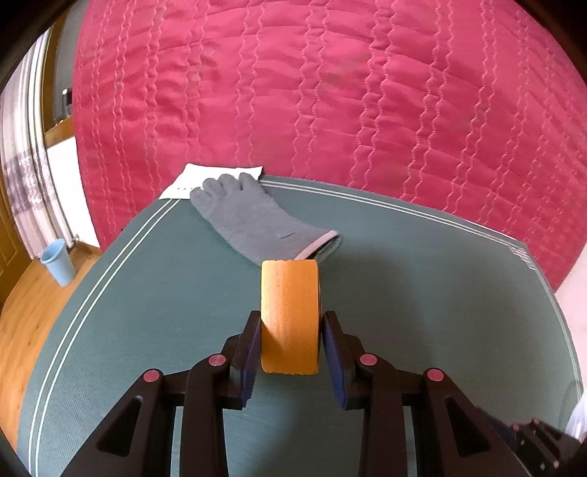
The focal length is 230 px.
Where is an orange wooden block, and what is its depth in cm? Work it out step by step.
Location: (290, 290)
Edges: (261, 317), (319, 317)
Size in pixels = 319 - 261 = 58 px
Physical size ≈ 2.8 cm
Depth = focal length × physical size / size in pixels = 230 × 2.8 / 58 = 11.1 cm
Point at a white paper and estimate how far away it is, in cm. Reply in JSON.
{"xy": [194, 174], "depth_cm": 33.2}
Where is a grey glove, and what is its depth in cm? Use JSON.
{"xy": [239, 209], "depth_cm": 24.7}
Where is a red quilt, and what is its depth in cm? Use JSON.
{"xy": [453, 106], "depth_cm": 23.9}
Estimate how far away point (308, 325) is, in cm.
10.5
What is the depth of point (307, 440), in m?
0.110
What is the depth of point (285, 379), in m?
0.141
